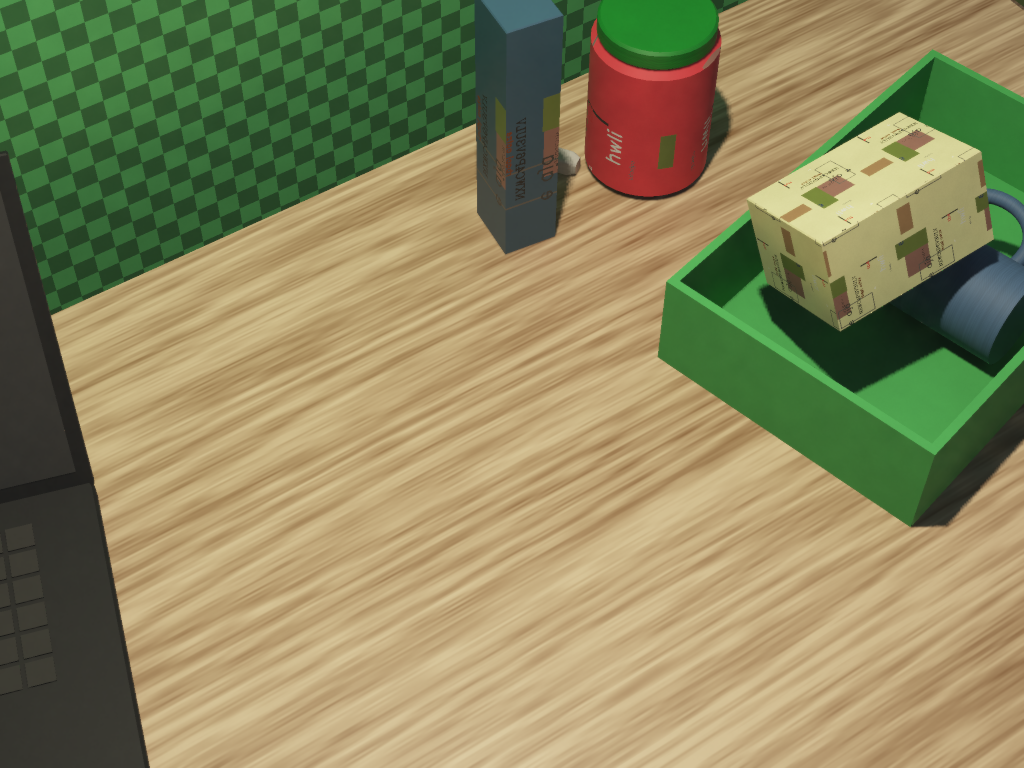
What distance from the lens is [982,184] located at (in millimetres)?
1049

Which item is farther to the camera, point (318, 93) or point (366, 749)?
point (318, 93)

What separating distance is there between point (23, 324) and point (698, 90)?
467 mm

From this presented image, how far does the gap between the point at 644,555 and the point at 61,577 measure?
347 mm

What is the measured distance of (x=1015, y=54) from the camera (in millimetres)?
1325

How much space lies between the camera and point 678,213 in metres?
1.217

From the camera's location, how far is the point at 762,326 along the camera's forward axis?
114.7 centimetres

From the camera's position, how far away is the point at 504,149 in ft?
3.655

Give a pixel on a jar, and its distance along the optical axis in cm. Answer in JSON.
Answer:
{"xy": [651, 93], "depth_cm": 114.3}

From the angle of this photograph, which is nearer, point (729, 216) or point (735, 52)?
point (729, 216)

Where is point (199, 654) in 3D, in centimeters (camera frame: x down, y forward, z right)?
(15.7, 99.3, -18.1)

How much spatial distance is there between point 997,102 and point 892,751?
48.3 cm

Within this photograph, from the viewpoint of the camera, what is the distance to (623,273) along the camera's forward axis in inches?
46.47

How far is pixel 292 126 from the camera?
131.7 cm

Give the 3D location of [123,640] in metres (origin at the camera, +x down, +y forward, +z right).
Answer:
(0.148, 0.986, -0.224)

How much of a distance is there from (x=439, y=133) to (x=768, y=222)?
0.438 metres

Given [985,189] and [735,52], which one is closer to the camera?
[985,189]

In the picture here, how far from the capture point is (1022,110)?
118.4 cm
